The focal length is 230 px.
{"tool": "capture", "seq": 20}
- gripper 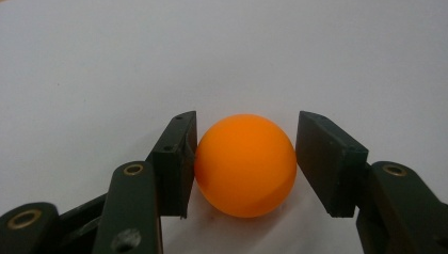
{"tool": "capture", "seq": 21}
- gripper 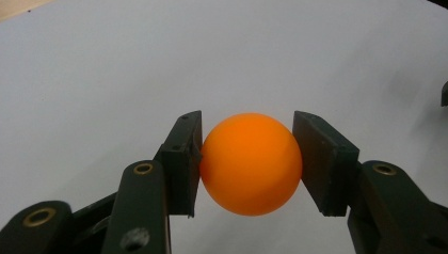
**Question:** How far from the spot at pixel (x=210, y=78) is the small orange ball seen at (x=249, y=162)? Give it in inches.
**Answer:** Somewhere around 6.0in.

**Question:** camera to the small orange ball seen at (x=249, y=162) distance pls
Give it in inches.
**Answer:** Around 3.4in.

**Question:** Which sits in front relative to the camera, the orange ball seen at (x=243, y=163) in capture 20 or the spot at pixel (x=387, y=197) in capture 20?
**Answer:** The spot at pixel (x=387, y=197) in capture 20 is closer to the camera.

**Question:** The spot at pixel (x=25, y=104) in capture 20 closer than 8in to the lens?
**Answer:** yes

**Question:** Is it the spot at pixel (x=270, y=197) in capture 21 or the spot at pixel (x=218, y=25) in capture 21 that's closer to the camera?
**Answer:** The spot at pixel (x=270, y=197) in capture 21 is the nearer one.

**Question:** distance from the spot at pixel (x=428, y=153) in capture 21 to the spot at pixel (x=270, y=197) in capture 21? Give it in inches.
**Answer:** It's about 7.9in.

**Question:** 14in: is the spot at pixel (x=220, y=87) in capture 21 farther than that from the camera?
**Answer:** no

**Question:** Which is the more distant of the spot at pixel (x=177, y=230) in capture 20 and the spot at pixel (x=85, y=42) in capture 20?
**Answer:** It's the spot at pixel (x=85, y=42) in capture 20.

